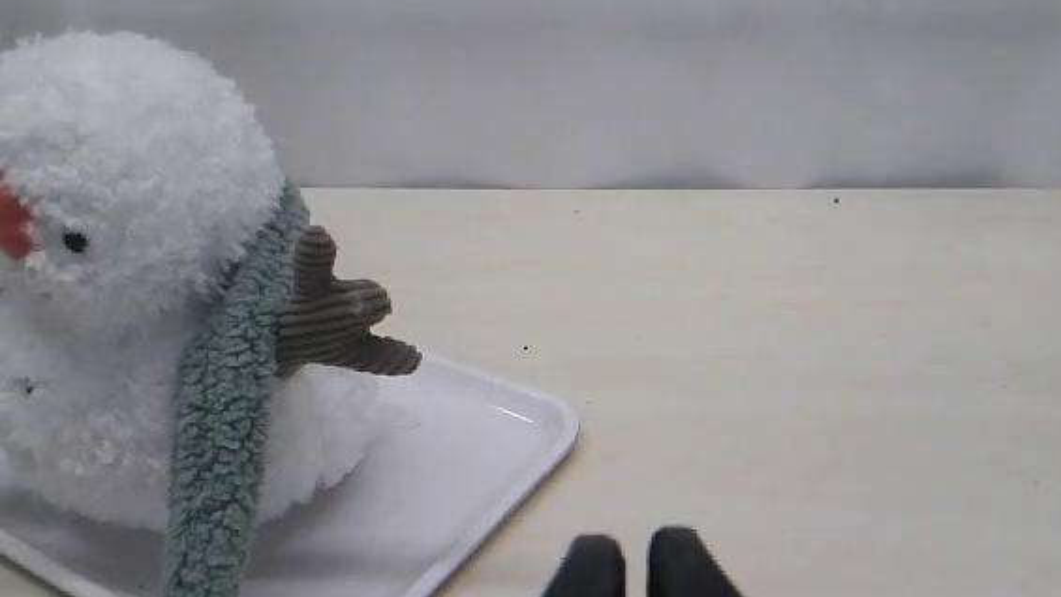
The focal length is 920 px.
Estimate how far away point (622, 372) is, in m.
0.488
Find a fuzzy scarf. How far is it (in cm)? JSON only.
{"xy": [228, 368], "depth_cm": 30.5}
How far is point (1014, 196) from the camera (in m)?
0.683
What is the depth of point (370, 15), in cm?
63.2
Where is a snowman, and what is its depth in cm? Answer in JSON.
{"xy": [156, 222], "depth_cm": 29.4}
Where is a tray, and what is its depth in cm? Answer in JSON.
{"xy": [344, 569], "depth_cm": 37.2}
